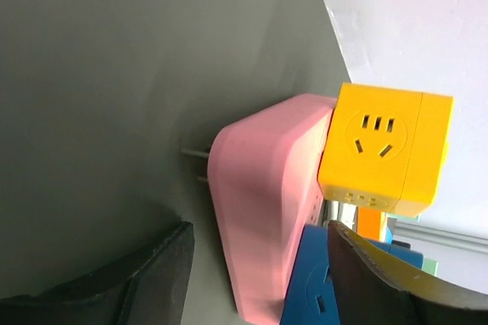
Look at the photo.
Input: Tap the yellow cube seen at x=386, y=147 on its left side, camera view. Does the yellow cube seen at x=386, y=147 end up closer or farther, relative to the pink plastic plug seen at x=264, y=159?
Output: Farther.
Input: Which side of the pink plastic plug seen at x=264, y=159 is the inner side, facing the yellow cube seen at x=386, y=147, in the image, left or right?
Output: Right.
